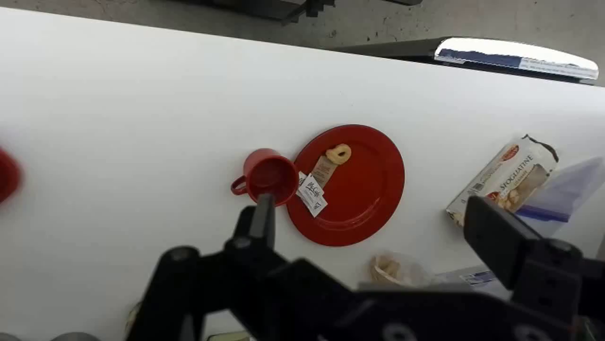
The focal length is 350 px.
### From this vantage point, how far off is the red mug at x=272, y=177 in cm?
approximately 65.8 cm

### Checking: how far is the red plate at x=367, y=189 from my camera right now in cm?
approximately 72.7 cm

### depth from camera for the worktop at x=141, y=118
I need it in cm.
approximately 57.2 cm

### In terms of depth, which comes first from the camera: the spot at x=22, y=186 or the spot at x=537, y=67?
the spot at x=22, y=186

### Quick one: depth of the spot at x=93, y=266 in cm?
approximately 61.6 cm

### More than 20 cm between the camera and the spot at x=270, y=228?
no

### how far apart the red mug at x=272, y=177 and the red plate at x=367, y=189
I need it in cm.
approximately 20.7 cm

